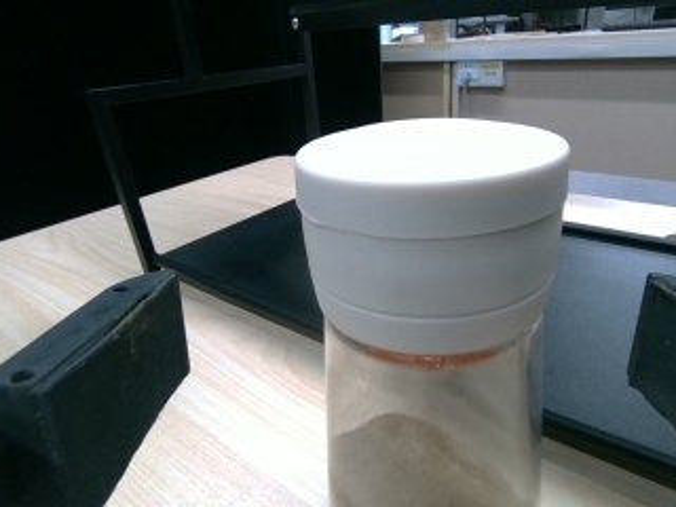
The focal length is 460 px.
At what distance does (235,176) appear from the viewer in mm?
611

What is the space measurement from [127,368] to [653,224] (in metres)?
0.428

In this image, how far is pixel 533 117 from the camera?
59.11 inches

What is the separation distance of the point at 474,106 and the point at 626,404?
160.0cm

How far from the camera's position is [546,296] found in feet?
0.326

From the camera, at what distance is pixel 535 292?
0.094 meters

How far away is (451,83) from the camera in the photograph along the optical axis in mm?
1607

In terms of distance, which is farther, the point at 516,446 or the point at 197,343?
the point at 197,343

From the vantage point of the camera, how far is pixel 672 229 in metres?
0.367

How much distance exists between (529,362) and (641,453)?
0.100m

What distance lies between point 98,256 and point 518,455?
389 mm

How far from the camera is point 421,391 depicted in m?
0.100

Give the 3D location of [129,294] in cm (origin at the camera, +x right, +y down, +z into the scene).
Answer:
(-3.7, 0.7, 8.3)

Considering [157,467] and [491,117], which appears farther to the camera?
[491,117]

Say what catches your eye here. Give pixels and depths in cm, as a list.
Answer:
- jar (434, 317): 8.9 cm

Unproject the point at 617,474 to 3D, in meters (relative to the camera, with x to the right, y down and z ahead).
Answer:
(0.106, 0.084, 0.167)

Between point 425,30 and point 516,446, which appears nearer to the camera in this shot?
point 516,446

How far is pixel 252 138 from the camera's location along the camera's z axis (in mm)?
1665
